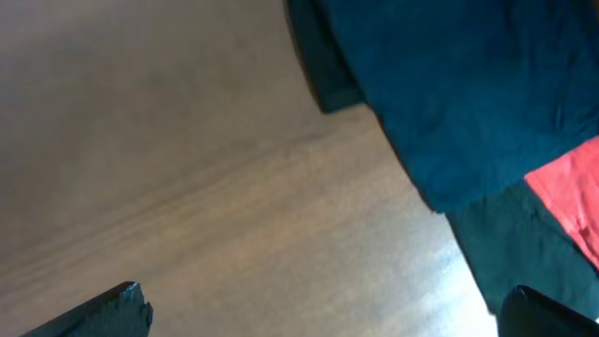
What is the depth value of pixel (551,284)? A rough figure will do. Pixel (551,284) sits about 16 in away.
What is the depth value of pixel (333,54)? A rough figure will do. Pixel (333,54) sits about 18 in away.
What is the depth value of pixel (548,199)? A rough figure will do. Pixel (548,199) sits about 17 in away.
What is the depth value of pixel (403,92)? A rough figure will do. Pixel (403,92) sits about 18 in away.
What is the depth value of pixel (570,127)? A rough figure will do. Pixel (570,127) sits about 17 in away.
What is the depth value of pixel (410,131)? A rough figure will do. Pixel (410,131) sits about 18 in away.
